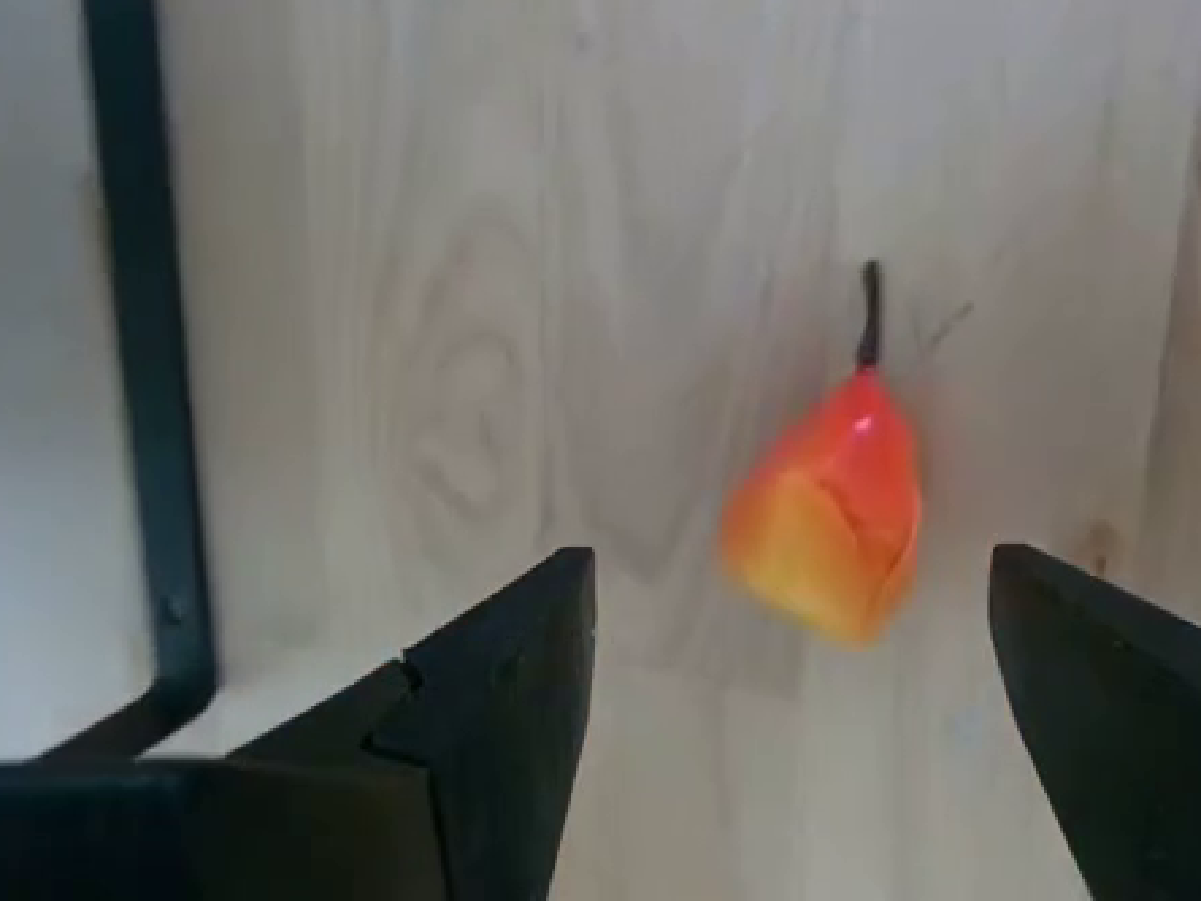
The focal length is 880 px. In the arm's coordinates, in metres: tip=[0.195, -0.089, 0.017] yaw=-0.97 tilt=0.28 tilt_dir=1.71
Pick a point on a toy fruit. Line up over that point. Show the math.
Toy fruit: pixel (829, 501)
Where the gripper would land: (788, 575)
Offset right in the image ≈ 0.004 m
Offset up in the image ≈ 0.009 m
Image right, in the arm's axes = (cos(yaw), sin(yaw)) = (cos(-0.97), sin(-0.97)) = (0.565, -0.825)
Image up, in the arm's axes = (-sin(yaw), cos(yaw)) = (0.825, 0.565)
Move = offset right × image right + offset up × image up = 0.004 × (0.565, -0.825) + 0.009 × (0.825, 0.565) = (0.010, 0.002) m
Goal = tip + move = (0.195, -0.089) + (0.010, 0.002) = (0.205, -0.087) m
Distance to move = √(0.010² + 0.002²) = 0.010 m
Lined up before the move (within 0.02 m)? 0.010 < 0.02, so yes
